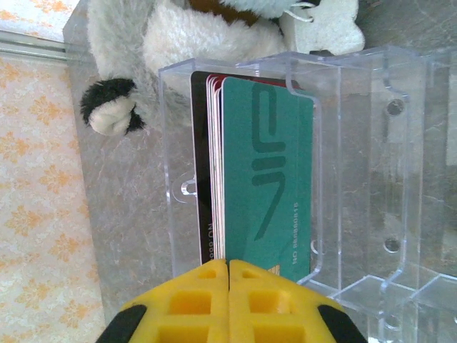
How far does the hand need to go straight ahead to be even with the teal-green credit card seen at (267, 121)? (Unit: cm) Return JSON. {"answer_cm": 3.3}
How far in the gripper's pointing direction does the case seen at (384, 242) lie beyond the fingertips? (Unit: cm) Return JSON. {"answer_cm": 5.1}
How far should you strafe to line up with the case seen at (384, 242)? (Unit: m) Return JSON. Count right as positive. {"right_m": 0.084}
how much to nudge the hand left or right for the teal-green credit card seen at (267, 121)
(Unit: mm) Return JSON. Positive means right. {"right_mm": 13}
